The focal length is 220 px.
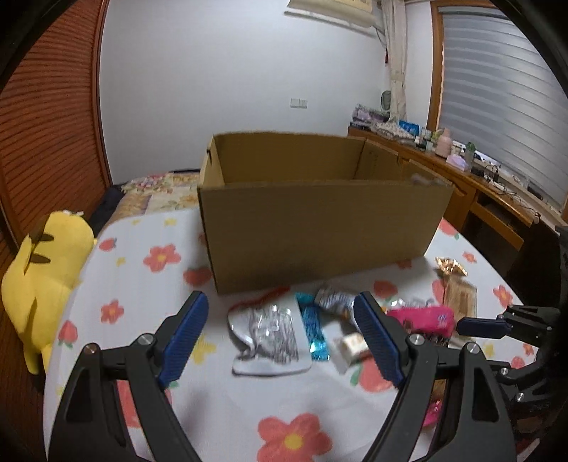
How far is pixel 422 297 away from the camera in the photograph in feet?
0.740

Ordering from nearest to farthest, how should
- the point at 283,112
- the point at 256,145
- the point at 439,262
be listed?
1. the point at 439,262
2. the point at 256,145
3. the point at 283,112

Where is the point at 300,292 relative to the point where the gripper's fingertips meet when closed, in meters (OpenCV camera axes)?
(0.020, 0.026, 0.100)

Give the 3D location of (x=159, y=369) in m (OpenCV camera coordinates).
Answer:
(-0.043, 0.046, 0.057)

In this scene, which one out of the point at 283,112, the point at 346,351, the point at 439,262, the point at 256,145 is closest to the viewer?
the point at 346,351

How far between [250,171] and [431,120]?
198.4 cm

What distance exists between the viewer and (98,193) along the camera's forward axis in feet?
2.495

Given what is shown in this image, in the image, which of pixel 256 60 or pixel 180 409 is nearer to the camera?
pixel 180 409

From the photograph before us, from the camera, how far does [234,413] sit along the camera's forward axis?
12.2 cm

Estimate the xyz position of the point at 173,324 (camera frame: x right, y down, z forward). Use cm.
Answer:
(-4.5, 3.7, 7.7)

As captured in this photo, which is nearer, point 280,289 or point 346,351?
point 346,351

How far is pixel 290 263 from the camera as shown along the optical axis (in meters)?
0.214

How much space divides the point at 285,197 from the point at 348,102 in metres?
2.338

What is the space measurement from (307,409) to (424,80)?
235.5 cm

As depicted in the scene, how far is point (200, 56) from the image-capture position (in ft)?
4.252

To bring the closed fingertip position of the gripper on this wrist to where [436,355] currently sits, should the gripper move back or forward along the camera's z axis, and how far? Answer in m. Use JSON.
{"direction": "back", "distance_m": 0.075}

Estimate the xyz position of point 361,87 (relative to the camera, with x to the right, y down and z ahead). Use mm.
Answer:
(849, -1597, 1832)

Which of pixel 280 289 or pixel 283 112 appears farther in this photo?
pixel 283 112

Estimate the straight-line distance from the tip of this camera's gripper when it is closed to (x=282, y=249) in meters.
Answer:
0.072

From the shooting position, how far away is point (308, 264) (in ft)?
0.729

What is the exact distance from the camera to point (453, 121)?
1.242 metres

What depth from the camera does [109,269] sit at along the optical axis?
8.82 inches

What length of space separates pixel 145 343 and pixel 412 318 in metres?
0.192

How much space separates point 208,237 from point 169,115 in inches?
77.92

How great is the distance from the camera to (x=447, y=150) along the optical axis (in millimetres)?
1212

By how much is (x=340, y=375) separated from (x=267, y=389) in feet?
0.207

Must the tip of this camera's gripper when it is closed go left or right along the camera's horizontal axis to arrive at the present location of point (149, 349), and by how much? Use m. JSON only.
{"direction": "left", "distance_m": 0.048}
